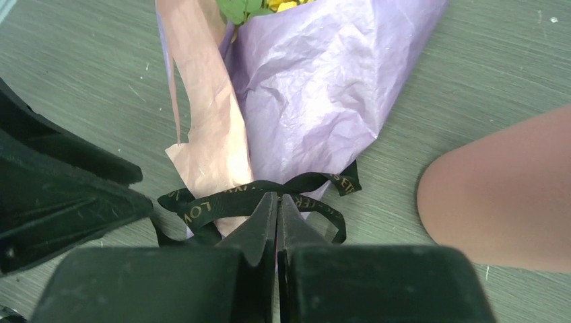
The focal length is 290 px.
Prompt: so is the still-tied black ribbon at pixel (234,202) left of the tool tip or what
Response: Yep.

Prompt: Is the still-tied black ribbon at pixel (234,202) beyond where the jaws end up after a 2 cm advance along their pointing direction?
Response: Yep.

